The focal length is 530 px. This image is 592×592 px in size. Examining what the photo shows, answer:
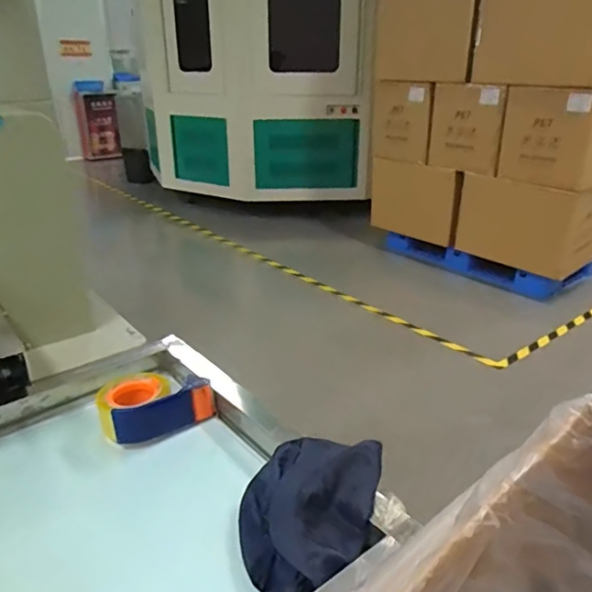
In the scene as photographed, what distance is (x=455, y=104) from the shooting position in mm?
2458

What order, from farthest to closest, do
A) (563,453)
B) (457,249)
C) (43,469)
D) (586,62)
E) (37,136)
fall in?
1. (457,249)
2. (586,62)
3. (37,136)
4. (43,469)
5. (563,453)

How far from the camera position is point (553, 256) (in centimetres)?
240.8

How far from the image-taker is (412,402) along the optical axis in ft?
6.106

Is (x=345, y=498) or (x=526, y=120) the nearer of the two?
(x=345, y=498)

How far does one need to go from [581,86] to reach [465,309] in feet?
3.978

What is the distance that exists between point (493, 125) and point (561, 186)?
40.4 centimetres

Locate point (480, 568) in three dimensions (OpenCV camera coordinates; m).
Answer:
(0.129, 0.190, 0.368)

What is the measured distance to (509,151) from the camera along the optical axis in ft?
7.694

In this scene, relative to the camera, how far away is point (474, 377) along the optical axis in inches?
73.53

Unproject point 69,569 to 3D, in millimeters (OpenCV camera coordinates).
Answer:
(-312, 377, 729)

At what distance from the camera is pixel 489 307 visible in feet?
8.995

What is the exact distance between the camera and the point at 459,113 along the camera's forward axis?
2440 mm

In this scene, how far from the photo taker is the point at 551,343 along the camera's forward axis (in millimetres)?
2124

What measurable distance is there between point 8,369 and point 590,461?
28.89 inches

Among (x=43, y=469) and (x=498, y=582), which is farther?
(x=43, y=469)

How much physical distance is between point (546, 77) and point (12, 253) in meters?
2.046

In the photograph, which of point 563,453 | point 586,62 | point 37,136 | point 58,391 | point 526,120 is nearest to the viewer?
point 563,453

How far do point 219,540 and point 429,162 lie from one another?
229.5cm

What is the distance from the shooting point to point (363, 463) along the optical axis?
612mm

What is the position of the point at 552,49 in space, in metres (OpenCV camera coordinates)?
(0.993, -0.957, 2.052)

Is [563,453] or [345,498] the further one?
[345,498]

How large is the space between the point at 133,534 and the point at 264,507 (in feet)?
0.940
